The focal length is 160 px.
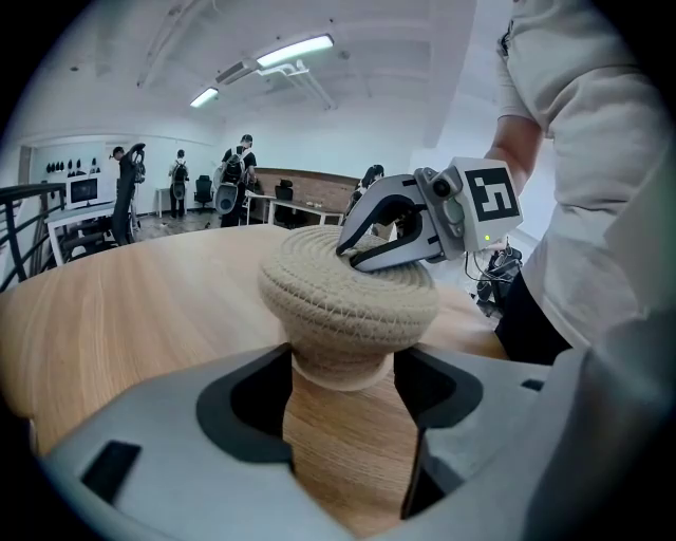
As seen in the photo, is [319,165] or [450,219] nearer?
[450,219]

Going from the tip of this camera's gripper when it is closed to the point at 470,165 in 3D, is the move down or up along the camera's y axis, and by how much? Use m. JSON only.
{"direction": "up", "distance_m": 0.151}

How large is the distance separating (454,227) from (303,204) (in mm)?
2919

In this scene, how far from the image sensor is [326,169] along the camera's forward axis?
9.254 feet

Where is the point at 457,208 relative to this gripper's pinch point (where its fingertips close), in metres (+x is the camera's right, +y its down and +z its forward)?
(0.110, -0.113, 0.024)

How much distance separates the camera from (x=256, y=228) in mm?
545

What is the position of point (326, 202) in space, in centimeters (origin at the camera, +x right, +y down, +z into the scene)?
(-27.2, -131.8, 307.8)

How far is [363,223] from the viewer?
0.495ft

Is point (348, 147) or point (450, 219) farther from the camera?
point (348, 147)

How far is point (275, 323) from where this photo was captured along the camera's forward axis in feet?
0.636

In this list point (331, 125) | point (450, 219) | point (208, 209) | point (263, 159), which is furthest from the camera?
point (208, 209)

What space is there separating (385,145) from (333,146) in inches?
38.40

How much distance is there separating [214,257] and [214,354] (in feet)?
0.796

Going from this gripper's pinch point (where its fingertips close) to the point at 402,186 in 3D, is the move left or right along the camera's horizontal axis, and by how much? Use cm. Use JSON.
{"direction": "right", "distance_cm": 5.7}

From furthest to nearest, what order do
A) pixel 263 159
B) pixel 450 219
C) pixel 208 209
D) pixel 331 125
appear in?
pixel 208 209
pixel 263 159
pixel 331 125
pixel 450 219

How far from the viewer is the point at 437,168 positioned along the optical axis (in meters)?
1.968

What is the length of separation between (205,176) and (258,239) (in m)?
5.489

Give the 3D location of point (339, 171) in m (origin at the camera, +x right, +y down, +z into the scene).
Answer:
(-0.016, -1.823, 2.765)

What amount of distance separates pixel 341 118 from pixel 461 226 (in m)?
3.571

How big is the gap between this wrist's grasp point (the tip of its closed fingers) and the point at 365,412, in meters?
0.081

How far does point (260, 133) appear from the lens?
2.944 m

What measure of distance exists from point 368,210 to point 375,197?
0.017 m

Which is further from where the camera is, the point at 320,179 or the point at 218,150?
the point at 218,150

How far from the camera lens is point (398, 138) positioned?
2223 millimetres

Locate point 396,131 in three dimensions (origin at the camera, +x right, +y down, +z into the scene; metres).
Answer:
(0.973, -2.361, 2.187)

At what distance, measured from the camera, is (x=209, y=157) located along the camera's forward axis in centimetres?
334.8

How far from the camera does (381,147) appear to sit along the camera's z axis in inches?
93.32
